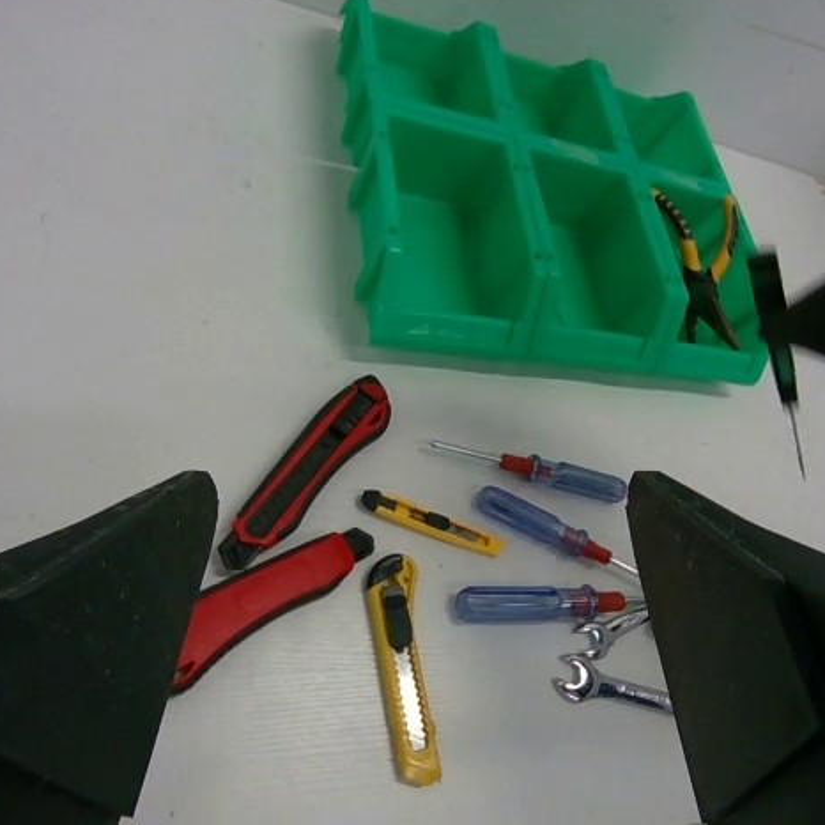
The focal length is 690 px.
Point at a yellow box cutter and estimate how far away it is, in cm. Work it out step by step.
Location: (390, 590)
Opposite edges: (388, 557), (415, 785)
Size in pixels = √((415 - 388)² + (785 - 557)²) = 230 px
Real size ≈ 12.4 cm
Distance = focal length · real size / size in pixels = 690 · 12.4 / 230 = 37.2 cm
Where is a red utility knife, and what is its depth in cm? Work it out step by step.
Location: (354, 418)
Opposite edges: (284, 457), (319, 489)
Size in pixels = √((319 - 284)² + (489 - 457)²) = 47 px
Real size ≈ 2.9 cm
Distance = focal length · real size / size in pixels = 690 · 2.9 / 47 = 42.6 cm
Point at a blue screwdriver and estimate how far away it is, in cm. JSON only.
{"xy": [558, 475], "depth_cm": 49.6}
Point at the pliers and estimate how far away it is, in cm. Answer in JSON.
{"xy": [700, 280], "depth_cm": 60.6}
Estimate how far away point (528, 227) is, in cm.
51.0
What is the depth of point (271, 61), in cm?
59.9
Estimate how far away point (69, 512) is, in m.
0.37
